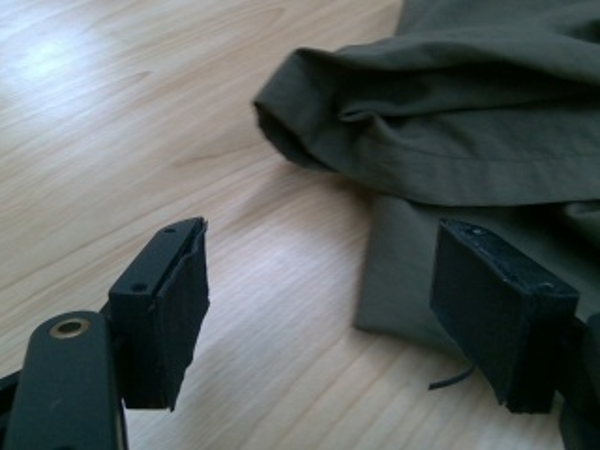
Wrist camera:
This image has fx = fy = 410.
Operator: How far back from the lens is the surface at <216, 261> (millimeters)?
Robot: The depth is 155 mm.
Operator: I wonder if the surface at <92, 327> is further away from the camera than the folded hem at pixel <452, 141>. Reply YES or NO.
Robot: NO.
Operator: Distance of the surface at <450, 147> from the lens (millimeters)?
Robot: 152 mm, roughly.
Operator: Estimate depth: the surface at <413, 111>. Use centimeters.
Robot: It's 15.1 cm away.
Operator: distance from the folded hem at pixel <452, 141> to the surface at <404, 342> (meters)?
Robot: approx 0.076 m
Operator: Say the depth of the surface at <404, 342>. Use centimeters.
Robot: Approximately 15.0 cm.
